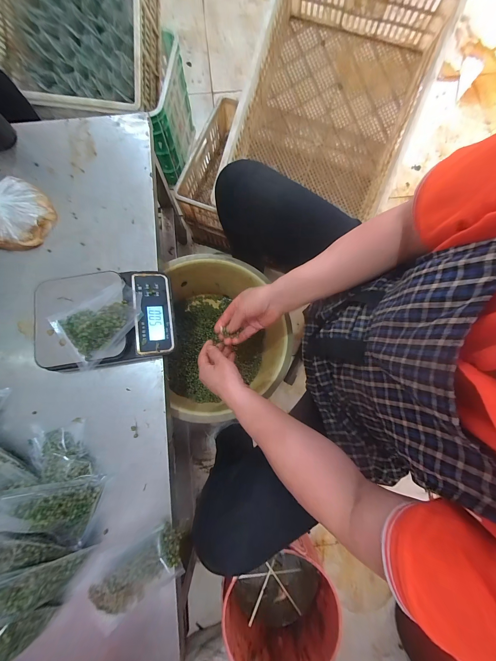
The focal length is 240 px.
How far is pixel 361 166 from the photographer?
792mm

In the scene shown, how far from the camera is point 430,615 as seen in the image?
189 millimetres

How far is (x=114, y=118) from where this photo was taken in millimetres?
527

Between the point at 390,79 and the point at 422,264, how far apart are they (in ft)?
3.074

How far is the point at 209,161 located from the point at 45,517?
102.4 centimetres

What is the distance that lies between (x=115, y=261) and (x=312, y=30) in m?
0.977

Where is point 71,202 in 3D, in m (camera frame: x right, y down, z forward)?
(-0.357, -0.259, 0.495)

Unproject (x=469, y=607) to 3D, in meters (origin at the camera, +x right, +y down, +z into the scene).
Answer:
(0.152, 0.191, 0.168)

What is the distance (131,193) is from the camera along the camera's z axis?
499 mm

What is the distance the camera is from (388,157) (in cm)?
69.4

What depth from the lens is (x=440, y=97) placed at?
119.4cm

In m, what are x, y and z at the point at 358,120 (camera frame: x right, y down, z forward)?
(0.352, -0.668, 0.777)

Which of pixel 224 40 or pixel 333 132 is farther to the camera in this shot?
pixel 224 40

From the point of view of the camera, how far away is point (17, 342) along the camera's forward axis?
0.451 meters

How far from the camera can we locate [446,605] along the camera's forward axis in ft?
0.589

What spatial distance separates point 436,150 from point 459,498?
59.77 inches

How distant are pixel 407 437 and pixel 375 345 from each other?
10.2 cm

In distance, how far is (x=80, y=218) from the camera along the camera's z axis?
0.490 m

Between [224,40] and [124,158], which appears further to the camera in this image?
[224,40]

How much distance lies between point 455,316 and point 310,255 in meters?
0.380

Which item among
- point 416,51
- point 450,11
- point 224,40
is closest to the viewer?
point 450,11

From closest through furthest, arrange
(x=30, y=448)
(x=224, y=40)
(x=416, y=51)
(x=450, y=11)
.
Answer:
(x=30, y=448)
(x=450, y=11)
(x=416, y=51)
(x=224, y=40)

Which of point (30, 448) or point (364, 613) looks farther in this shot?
point (364, 613)
